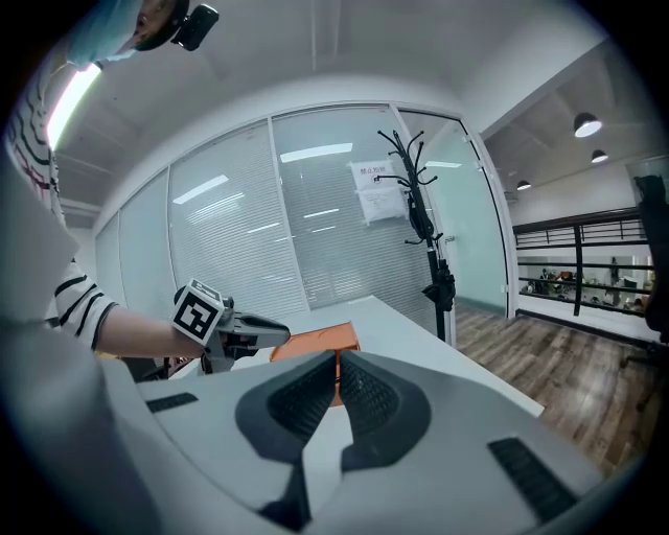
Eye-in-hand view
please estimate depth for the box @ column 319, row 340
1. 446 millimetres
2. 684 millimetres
1
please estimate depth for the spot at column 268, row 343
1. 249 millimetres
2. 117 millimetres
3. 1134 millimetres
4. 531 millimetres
1
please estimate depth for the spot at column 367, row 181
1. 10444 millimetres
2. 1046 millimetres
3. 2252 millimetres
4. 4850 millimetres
2
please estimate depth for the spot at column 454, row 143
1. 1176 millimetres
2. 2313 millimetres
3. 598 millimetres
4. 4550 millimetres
1
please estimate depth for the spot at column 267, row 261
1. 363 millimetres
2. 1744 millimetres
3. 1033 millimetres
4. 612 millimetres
3
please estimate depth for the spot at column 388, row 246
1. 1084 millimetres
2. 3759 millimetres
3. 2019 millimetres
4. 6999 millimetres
1
